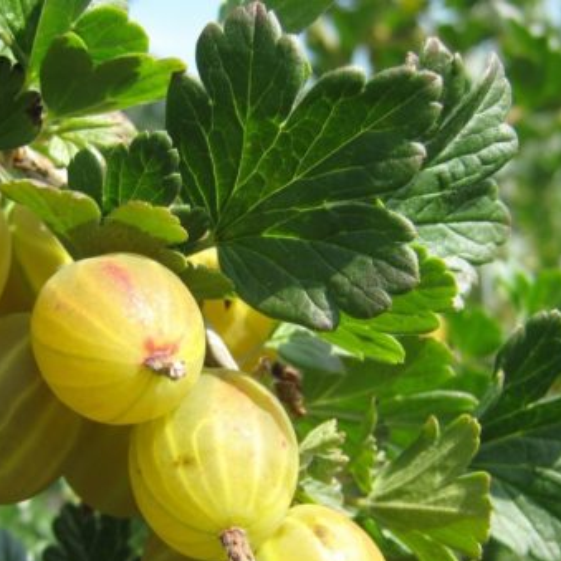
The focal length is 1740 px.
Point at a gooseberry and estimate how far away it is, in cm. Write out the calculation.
Pixel: (215, 469)
Opposite edges: (189, 555), (245, 374)
Size in the image = sqrt((245 - 189)^2 + (555 - 374)^2) = 189 px
Actual size ≈ 2.0 cm
Depth = focal length * actual size / size in the image = 1740 * 2.0 / 189 = 18.4 cm
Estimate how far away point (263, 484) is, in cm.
18.8
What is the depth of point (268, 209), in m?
0.199
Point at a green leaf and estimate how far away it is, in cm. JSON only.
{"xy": [546, 444], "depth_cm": 22.9}
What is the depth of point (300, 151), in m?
0.196
